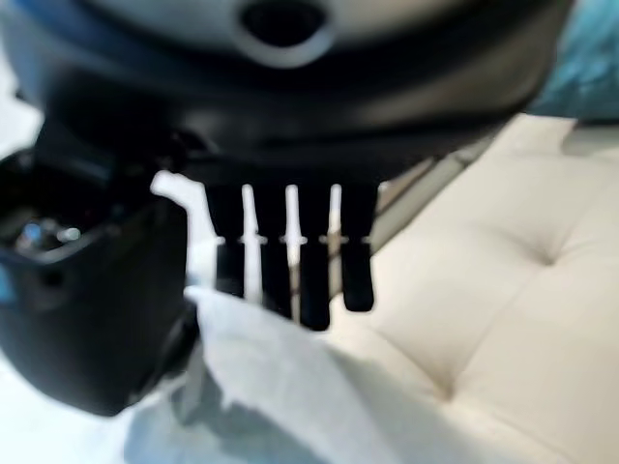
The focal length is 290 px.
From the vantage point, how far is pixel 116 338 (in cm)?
6.7

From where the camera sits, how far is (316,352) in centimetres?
10.6

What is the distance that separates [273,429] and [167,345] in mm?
45

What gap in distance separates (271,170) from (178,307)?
0.151 ft

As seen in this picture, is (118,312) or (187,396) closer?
(118,312)

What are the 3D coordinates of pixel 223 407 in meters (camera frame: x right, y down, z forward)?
(-0.029, 0.057, 0.100)

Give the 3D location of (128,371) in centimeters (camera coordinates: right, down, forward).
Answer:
(-4.6, 3.3, 7.4)

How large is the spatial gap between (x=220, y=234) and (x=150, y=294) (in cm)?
4.7

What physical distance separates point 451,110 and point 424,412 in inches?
3.67

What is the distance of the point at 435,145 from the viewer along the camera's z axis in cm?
6.1

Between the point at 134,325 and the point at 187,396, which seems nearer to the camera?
the point at 134,325

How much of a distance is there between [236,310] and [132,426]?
0.163 ft

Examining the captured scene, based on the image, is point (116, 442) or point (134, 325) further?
point (116, 442)

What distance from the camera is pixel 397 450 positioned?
0.294ft

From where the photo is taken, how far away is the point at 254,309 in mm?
107

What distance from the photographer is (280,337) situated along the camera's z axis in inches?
4.23

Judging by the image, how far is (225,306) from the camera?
10.4 centimetres

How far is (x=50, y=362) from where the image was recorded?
0.06 meters

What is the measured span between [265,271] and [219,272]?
20 mm

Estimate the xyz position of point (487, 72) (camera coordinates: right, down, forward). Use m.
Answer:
(0.030, -0.028, 0.049)

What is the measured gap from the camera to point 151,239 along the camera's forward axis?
65 millimetres
